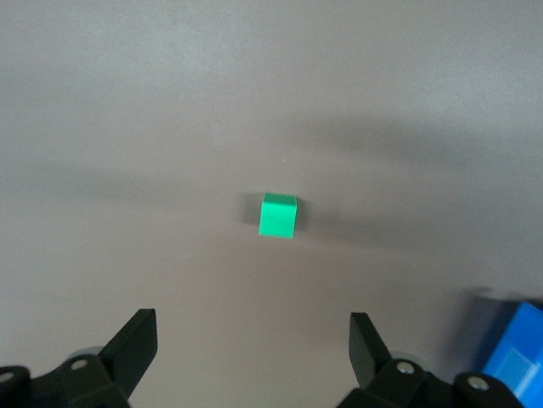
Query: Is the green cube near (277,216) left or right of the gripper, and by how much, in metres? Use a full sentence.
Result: The lateral shift required before the jaws line up with the green cube near (277,216) is 0.014 metres to the right.
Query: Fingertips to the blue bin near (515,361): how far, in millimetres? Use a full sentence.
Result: From the fingertips, the distance to the blue bin near (515,361) comes to 339 millimetres.
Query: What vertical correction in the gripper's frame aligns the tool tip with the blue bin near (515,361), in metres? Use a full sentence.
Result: The up/down offset of the blue bin near (515,361) from the tool axis, in gripper coordinates, is 0.117 metres down.
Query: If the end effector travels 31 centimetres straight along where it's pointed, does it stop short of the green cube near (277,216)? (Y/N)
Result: N.
